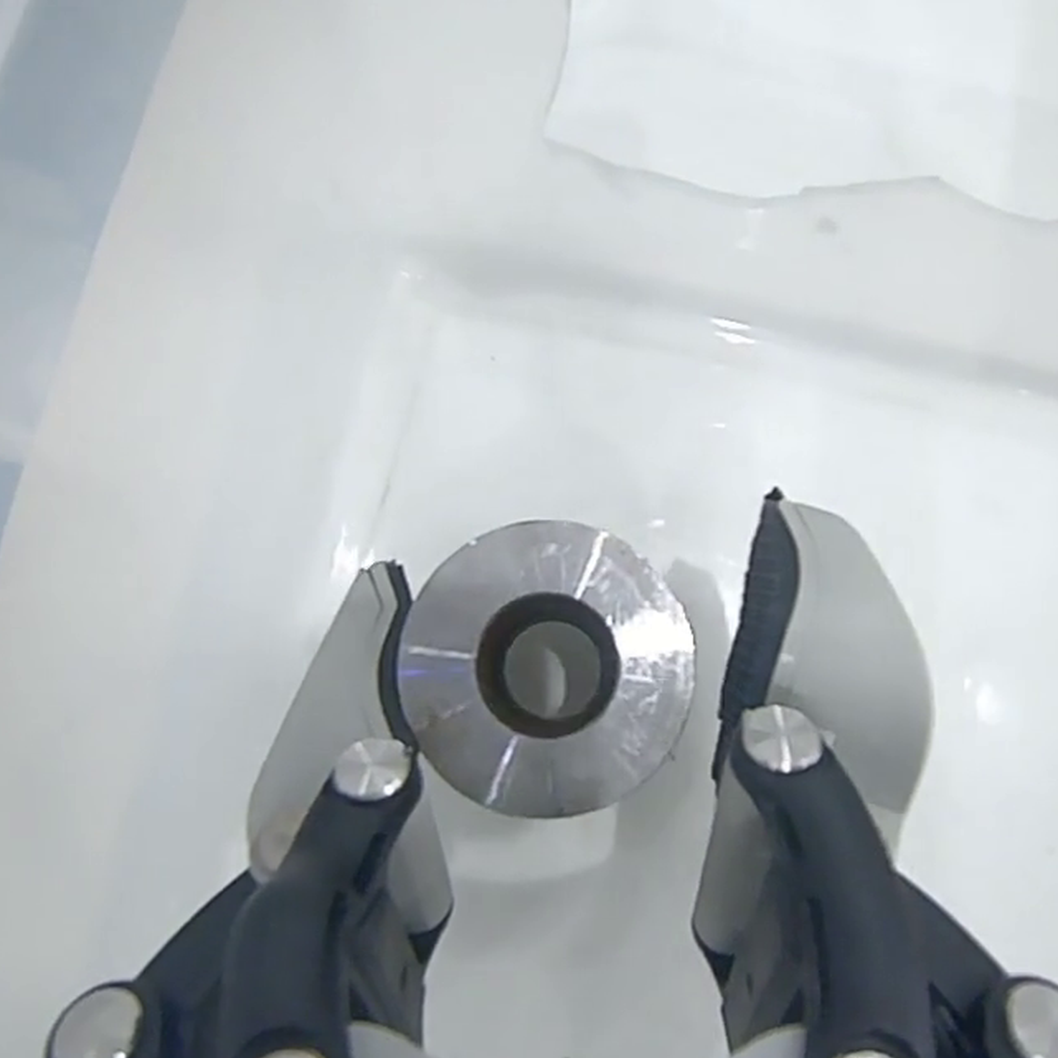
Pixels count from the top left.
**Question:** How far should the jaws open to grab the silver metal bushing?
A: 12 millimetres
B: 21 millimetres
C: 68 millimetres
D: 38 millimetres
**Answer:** D

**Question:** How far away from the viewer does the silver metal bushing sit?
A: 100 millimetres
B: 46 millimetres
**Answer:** A

